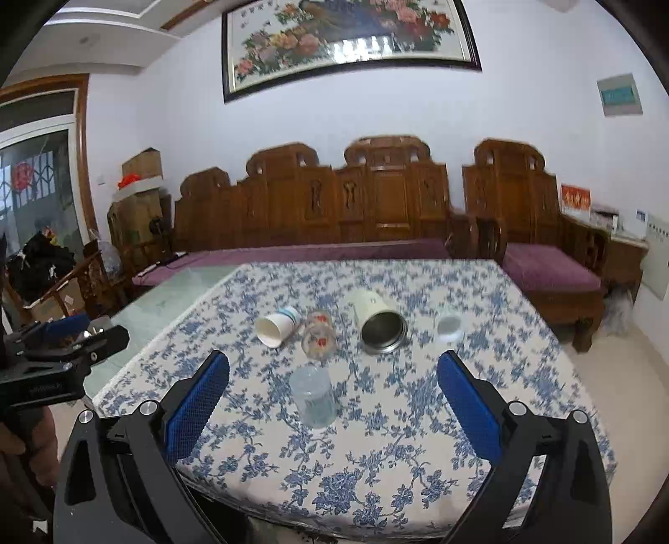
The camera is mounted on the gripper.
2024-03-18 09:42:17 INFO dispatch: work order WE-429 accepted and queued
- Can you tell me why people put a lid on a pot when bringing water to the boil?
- A lid traps heat and steam, so the water boils sooner and less energy is wasted.
- Report the depth value at the small pale cup located at x=448, y=324.
- 18.2 inches
- Find the true width of the white paper cup located at x=277, y=325.
- 2.5 inches
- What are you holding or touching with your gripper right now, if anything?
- Nothing
- Tell me the actual length of the white paper cup located at x=277, y=325.
- 4.1 inches
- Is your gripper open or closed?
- The gripper is open, with its two fingers spread well apart.
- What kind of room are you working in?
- A living room
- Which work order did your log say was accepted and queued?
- WE-429
